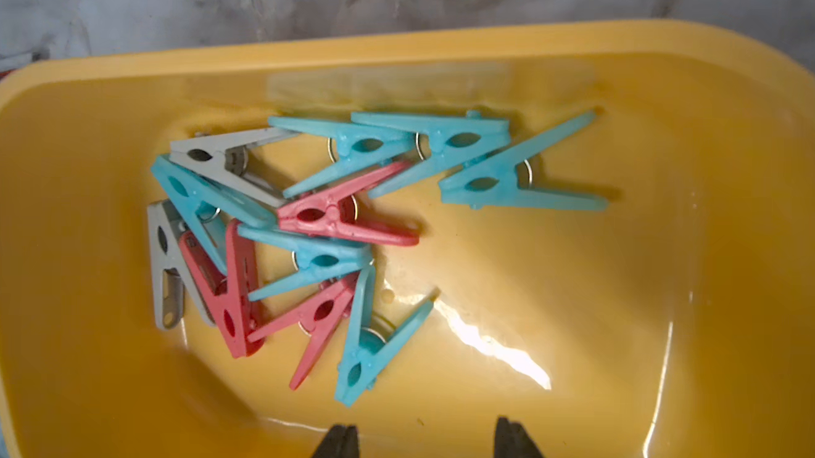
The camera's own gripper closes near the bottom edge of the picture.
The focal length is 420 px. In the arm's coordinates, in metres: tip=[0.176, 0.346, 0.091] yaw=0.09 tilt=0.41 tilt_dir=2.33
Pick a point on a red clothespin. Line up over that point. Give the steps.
Red clothespin: at (314, 215)
Where the gripper would land: (478, 319)
Gap right in the picture ≈ -0.064 m
Gap up in the picture ≈ 0.038 m
Picture right, in the arm's axes = (cos(yaw), sin(yaw)) = (cos(0.09), sin(0.09)) = (0.996, 0.090)
Picture up, in the arm's axes = (-sin(yaw), cos(yaw)) = (-0.090, 0.996)
Move = gap right * picture right + gap up * picture up = -0.064 * (0.996, 0.090) + 0.038 * (-0.090, 0.996) = (-0.067, 0.032) m
New position = tip + move = (0.176, 0.346) + (-0.067, 0.032) = (0.109, 0.378) m
Length of the move = sqrt((-0.067)^2 + 0.032^2) = 0.074 m
Lined up to begin with (within 0.02 m)? 0.074 >= 0.02, so no
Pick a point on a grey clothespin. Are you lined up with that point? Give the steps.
Grey clothespin: at (166, 228)
Where the gripper would land: (478, 319)
Gap right in the picture ≈ -0.130 m
Gap up in the picture ≈ 0.031 m
Picture right, in the arm's axes = (cos(yaw), sin(yaw)) = (cos(0.09), sin(0.09)) = (0.996, 0.090)
Picture up, in the arm's axes = (-sin(yaw), cos(yaw)) = (-0.090, 0.996)
Move = gap right * picture right + gap up * picture up = -0.130 * (0.996, 0.090) + 0.031 * (-0.090, 0.996) = (-0.132, 0.019) m
New position = tip + move = (0.176, 0.346) + (-0.132, 0.019) = (0.044, 0.365) m
Length of the move = sqrt((-0.132)^2 + 0.019^2) = 0.133 m
Lined up (within 0.02 m)? 0.133 >= 0.02, so no
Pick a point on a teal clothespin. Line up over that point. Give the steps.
Teal clothespin: at (483, 184)
Where the gripper would land: (478, 319)
Gap right in the picture ≈ 0.003 m
Gap up in the picture ≈ 0.051 m
Picture right, in the arm's axes = (cos(yaw), sin(yaw)) = (cos(0.09), sin(0.09)) = (0.996, 0.090)
Picture up, in the arm's axes = (-sin(yaw), cos(yaw)) = (-0.090, 0.996)
Move = gap right * picture right + gap up * picture up = 0.003 * (0.996, 0.090) + 0.051 * (-0.090, 0.996) = (-0.002, 0.051) m
New position = tip + move = (0.176, 0.346) + (-0.002, 0.051) = (0.174, 0.397) m
Length of the move = sqrt((-0.002)^2 + 0.051^2) = 0.051 m
Lined up to begin with (within 0.02 m)? 0.051 >= 0.02, so no
